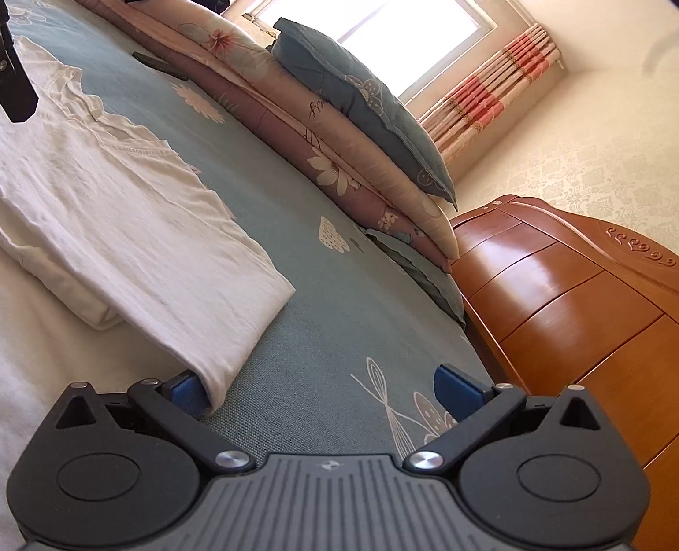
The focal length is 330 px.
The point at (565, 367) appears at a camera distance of 58.1cm.
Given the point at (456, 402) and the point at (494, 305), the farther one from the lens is the point at (494, 305).
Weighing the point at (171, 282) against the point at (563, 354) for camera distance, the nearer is the point at (171, 282).
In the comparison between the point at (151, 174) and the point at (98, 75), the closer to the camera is the point at (151, 174).
